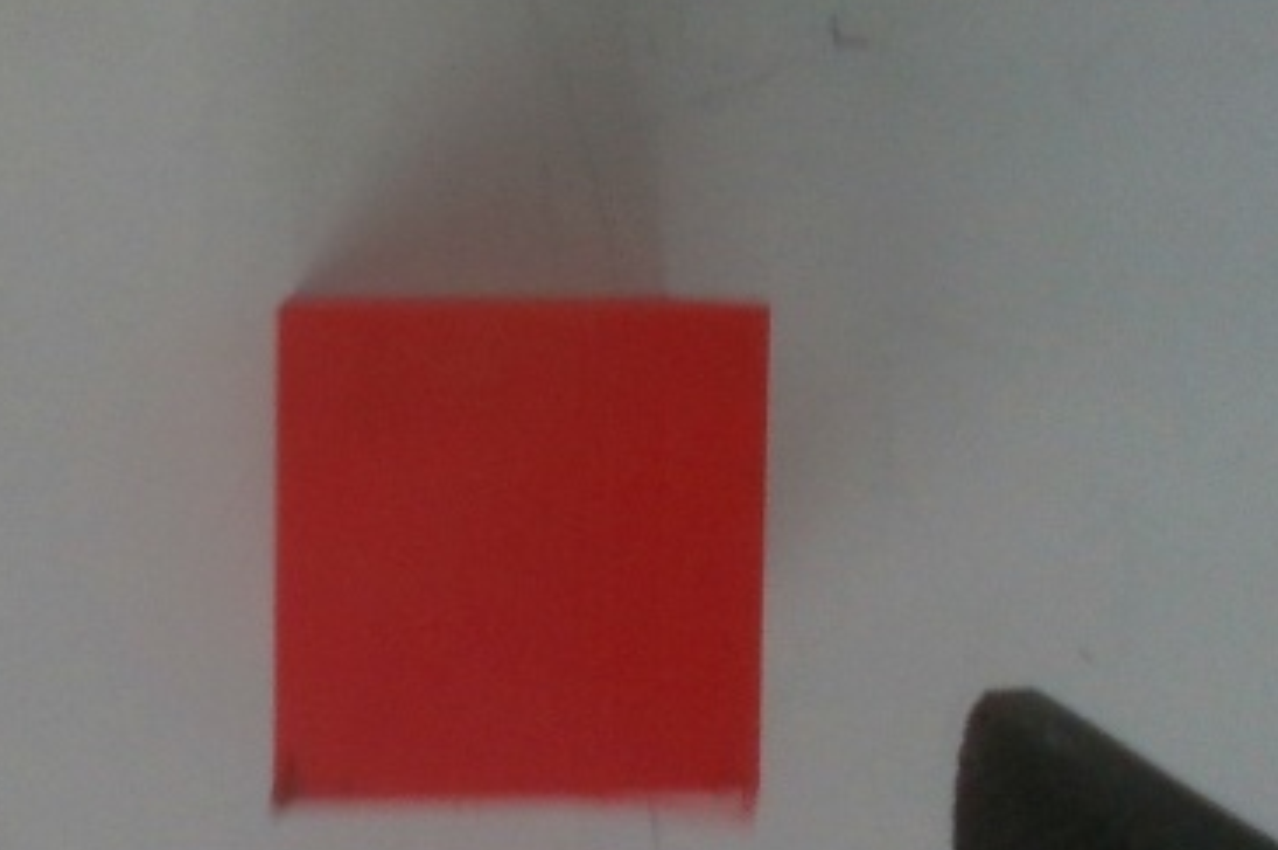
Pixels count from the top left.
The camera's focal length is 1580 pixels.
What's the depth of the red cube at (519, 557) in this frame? ~150 millimeters
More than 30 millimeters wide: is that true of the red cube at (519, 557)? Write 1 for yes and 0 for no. 1
